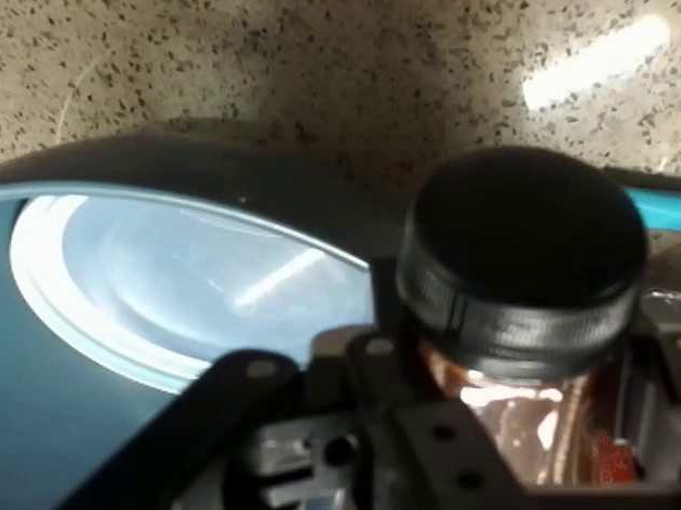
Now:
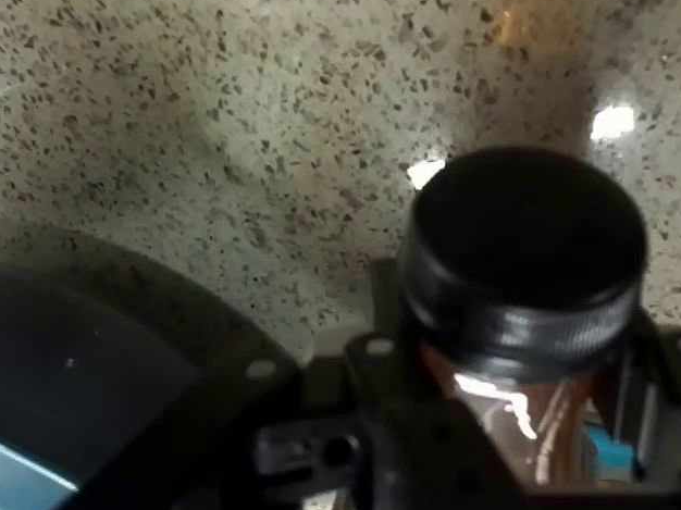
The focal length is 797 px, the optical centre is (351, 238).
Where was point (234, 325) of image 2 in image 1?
[405, 167]
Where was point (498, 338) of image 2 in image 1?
moved
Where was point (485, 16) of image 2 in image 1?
out of view
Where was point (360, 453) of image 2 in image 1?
on the gripper
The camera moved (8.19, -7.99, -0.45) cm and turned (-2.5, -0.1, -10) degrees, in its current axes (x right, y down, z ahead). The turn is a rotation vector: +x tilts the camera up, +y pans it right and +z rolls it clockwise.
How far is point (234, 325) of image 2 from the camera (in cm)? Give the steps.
Match in image 1: (405, 167)
Lens distortion: small
Corrected for the turn = (405, 167) rotated by (2.5, 0.1, 10) degrees = (421, 143)
Disparity in x = 421 − 234 = 187 px
Pixels from centre = 421 − 351 = 70 px
Depth = (focal length × move right − pixels from centre × move ahead) ÷ disparity = (797 × 8.19 − 70 × (-0.45)) ÷ 187 = (6527.43 − (-31.5)) ÷ 187 = 6558.93 ÷ 187 = 35.1 cm
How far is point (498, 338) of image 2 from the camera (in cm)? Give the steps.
Match in image 1: it moved, so can't triangulate
Estimated depth ≈ 12.8 cm
